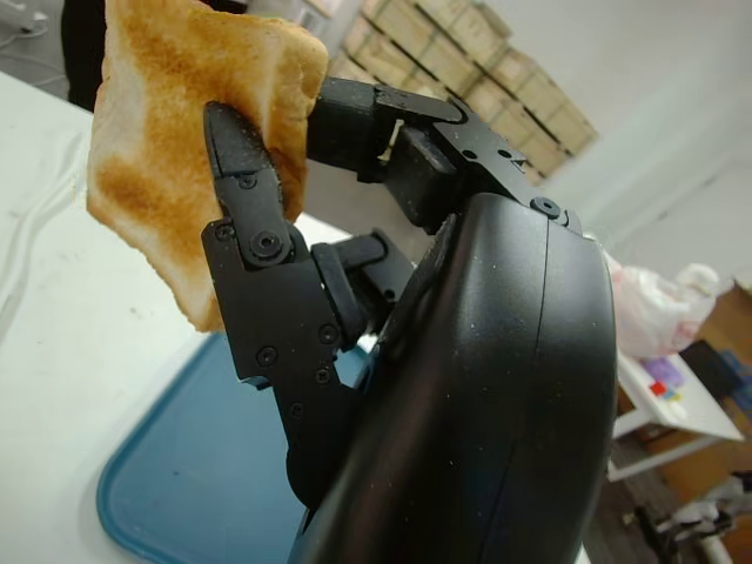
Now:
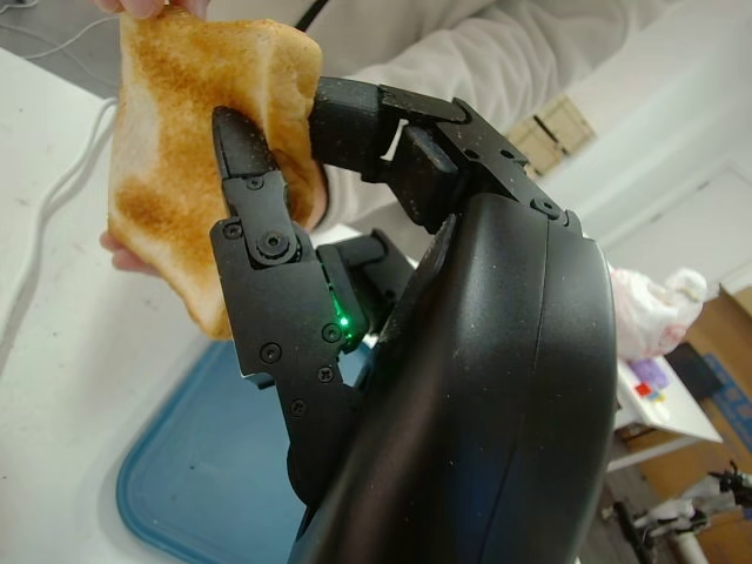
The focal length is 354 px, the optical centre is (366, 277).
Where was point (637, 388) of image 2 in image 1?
[651, 387]
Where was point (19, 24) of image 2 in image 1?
[26, 52]
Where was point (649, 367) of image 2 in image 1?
[663, 365]
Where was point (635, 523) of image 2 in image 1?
[657, 528]
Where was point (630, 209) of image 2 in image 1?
[637, 207]
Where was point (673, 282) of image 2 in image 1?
[684, 278]
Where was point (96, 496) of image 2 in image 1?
[77, 502]
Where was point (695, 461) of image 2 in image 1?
[717, 461]
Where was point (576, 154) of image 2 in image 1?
[579, 155]
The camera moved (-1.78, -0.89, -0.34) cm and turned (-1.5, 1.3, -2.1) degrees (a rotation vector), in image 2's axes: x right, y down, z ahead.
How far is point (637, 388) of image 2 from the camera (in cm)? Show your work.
Same point in image 1: (651, 387)
Lens distortion: small
With the camera's turn undone = (651, 387) rotated by (1.5, -1.3, 2.1) degrees = (632, 385)
Parallax in x = 632 - 637 = -5 px, too small to triangulate
Depth ≈ 118.1 cm
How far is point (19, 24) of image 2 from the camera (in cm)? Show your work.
Same point in image 1: (26, 52)
Lens distortion: too large to triangulate
Depth ≈ 149.2 cm
